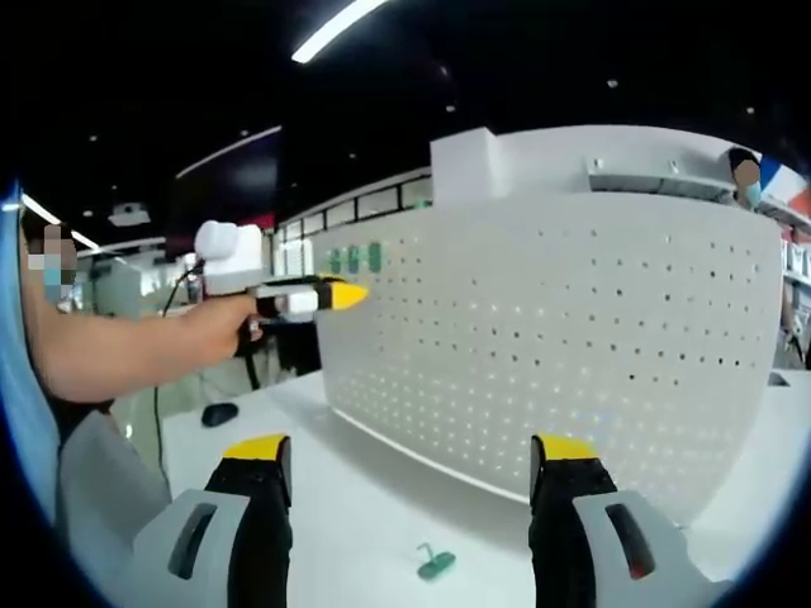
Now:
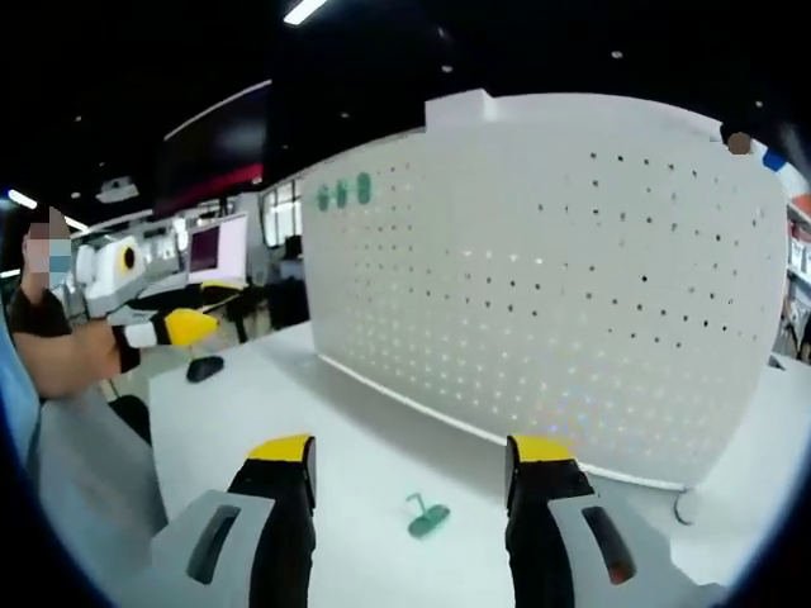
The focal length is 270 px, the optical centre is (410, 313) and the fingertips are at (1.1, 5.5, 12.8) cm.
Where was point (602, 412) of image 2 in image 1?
[605, 451]
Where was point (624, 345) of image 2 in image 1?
[624, 386]
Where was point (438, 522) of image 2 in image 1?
[445, 566]
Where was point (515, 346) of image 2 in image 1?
[519, 393]
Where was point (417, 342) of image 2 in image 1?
[426, 391]
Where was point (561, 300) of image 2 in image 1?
[563, 349]
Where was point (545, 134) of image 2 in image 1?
[546, 203]
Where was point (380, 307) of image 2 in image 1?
[391, 361]
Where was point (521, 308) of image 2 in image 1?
[525, 357]
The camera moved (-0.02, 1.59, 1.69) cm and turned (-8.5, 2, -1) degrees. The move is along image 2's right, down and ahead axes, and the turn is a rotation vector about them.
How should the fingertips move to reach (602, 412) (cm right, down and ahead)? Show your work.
In image 1: (605, 451)
Lens distortion: too large to triangulate
Depth ≈ 21.2 cm
Right of the camera ≈ 19.8 cm
Down from the camera ≈ 10.2 cm
From the fingertips = (right, down, depth) - fingertips = (19.8, 10.2, 21.2) - (1.1, 5.5, 12.8) = (18.7, 4.7, 8.4) cm
Between the fingers? no
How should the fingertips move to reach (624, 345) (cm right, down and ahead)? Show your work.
In image 1: (624, 386)
Lens distortion: too large to triangulate
Depth ≈ 18.8 cm
Right of the camera ≈ 19.5 cm
Down from the camera ≈ 2.9 cm
From the fingertips = (right, down, depth) - fingertips = (19.5, 2.9, 18.8) - (1.1, 5.5, 12.8) = (18.4, -2.6, 6.0) cm
Between the fingers? no
